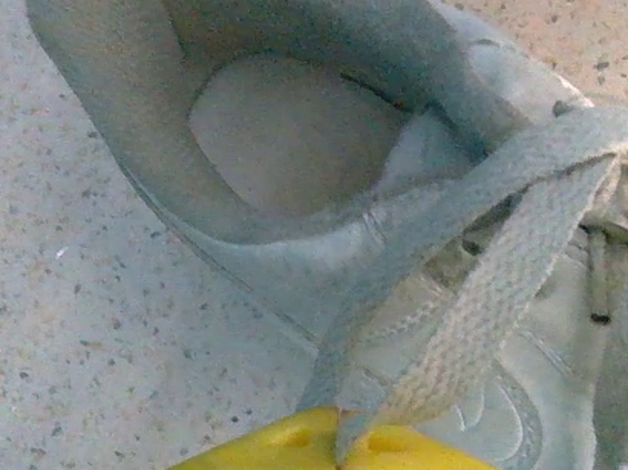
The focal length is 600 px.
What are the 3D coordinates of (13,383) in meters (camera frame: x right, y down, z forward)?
(-0.111, 0.055, 0.223)

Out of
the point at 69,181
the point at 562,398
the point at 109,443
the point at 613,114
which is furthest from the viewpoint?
the point at 69,181

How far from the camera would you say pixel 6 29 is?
0.29 m

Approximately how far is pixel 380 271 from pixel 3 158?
0.741ft

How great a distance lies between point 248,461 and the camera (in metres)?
0.07

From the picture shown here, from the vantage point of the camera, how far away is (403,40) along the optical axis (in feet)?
0.38

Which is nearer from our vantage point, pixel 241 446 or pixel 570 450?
pixel 241 446

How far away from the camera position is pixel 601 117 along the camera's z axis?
0.08 m

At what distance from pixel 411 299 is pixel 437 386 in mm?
29

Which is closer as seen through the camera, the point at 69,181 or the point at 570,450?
the point at 570,450

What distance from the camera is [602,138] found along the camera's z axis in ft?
0.25

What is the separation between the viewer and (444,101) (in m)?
0.10

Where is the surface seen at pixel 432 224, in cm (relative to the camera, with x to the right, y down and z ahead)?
(1.7, -0.2, 8.5)

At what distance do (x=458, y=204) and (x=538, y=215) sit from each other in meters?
0.01

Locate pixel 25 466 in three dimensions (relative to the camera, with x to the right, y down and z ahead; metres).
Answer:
(-0.101, 0.081, 0.211)

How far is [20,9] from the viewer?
288 mm

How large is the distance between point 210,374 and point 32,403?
6.9cm

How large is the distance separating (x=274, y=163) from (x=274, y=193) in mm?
12

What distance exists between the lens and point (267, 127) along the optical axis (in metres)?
0.23

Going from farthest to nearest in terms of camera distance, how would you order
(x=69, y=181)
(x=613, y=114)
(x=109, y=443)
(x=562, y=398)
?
(x=69, y=181), (x=109, y=443), (x=562, y=398), (x=613, y=114)

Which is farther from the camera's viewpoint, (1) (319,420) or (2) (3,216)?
(2) (3,216)

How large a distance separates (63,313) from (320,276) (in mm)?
151

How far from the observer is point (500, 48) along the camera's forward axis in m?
0.10
